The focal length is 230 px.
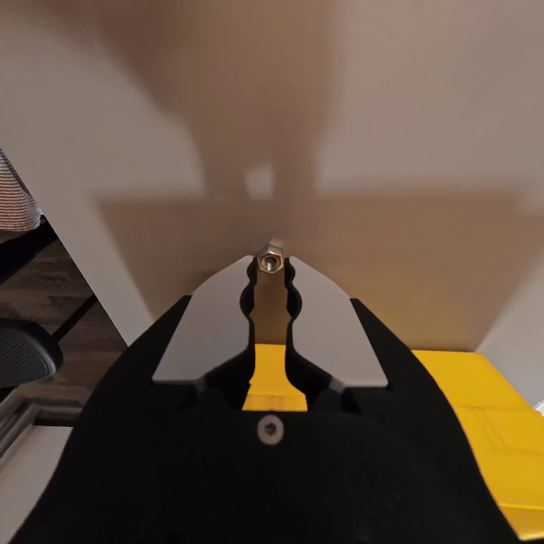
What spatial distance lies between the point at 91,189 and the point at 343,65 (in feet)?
0.502

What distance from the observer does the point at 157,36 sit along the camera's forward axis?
0.098 m

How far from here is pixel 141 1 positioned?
9.2 centimetres

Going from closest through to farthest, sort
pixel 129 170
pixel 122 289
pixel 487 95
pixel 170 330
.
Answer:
pixel 170 330, pixel 487 95, pixel 129 170, pixel 122 289

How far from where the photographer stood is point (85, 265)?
176mm

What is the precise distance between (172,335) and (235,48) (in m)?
0.122

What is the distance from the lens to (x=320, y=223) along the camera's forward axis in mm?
145

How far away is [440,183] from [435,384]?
0.370ft

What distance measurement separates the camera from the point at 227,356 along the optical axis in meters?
0.071

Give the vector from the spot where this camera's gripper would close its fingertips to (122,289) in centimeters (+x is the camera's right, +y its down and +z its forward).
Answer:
(-12.3, 2.1, 4.3)

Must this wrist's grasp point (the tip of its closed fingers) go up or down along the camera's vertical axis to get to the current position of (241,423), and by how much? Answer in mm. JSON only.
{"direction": "down", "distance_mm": 41}

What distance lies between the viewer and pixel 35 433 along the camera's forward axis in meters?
2.185

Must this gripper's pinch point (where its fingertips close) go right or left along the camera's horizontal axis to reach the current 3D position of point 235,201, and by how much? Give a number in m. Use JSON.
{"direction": "left", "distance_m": 0.022}

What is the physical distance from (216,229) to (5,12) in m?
0.124

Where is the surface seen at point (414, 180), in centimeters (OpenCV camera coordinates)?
(7.9, -5.1, 12.7)

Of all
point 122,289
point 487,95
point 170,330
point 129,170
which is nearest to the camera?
point 170,330

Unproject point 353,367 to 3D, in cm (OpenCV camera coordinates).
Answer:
(2.5, 2.9, 6.9)

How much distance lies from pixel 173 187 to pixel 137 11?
71mm

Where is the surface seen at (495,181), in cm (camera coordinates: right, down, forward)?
(12.2, -4.9, 12.5)

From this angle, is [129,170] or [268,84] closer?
[268,84]

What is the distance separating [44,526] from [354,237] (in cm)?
15.9

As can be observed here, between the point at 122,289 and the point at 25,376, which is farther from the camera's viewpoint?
the point at 25,376

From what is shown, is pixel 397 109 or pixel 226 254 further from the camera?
pixel 226 254

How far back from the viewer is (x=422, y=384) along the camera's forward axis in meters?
0.064

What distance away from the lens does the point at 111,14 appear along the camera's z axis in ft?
0.311

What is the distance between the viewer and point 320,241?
0.501 feet

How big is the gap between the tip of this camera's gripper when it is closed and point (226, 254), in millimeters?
37
